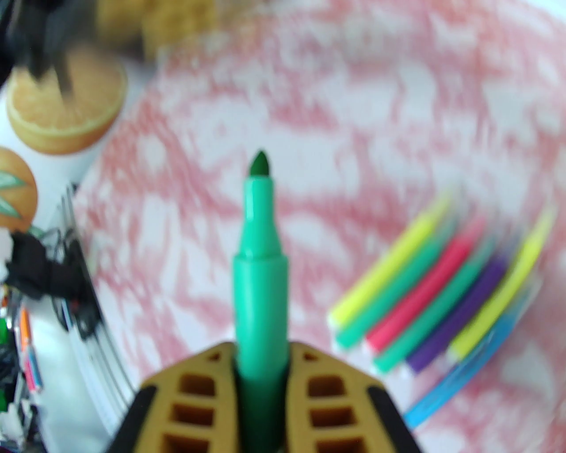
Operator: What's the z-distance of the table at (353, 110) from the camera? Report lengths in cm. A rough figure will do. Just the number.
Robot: 25
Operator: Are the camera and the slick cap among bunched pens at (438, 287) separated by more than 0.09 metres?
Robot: yes
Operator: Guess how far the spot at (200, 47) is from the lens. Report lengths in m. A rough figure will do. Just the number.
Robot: 0.47
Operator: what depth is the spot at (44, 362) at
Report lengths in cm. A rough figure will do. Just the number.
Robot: 44
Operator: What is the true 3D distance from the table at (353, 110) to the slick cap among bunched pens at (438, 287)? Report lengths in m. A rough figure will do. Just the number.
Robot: 0.17
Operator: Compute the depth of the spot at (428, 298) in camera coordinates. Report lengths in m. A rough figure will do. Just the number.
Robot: 0.16
